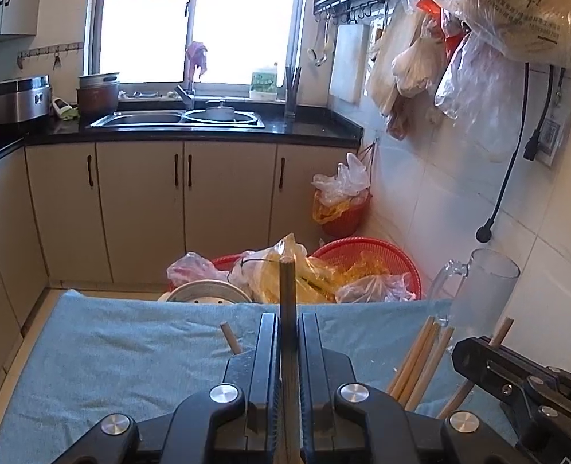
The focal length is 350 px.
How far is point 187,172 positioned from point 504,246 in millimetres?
1131

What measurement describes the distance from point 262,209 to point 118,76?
969mm

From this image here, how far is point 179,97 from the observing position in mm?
1684

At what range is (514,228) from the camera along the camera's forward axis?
594 mm

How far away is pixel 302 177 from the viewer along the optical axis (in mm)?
1427

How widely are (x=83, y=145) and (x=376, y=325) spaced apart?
1263 millimetres

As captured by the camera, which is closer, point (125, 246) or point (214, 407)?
point (214, 407)

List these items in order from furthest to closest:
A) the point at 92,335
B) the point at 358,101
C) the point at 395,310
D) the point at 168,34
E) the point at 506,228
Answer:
the point at 168,34, the point at 358,101, the point at 506,228, the point at 395,310, the point at 92,335

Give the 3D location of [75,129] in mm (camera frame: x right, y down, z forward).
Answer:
(-887, -432, 1253)

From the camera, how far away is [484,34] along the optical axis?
0.459 m

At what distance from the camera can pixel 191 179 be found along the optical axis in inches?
53.43

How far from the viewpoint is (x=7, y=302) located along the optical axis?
1.048 meters

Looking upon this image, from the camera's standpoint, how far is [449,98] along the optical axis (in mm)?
596

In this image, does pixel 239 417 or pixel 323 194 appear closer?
pixel 239 417

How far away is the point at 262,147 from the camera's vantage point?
1.342 meters

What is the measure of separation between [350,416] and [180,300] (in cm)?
81.3

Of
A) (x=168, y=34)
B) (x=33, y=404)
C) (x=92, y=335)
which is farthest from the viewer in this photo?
(x=168, y=34)

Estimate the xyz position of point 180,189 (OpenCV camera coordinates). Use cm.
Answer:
(-42.0, -17.0, 136.9)

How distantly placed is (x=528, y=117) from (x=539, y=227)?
8.20 inches

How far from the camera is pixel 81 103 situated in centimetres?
142.3

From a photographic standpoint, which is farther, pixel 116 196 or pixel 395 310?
pixel 116 196

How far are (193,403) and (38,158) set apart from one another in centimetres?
153.6

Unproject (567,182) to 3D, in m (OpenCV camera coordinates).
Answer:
(0.483, -0.085, 0.457)
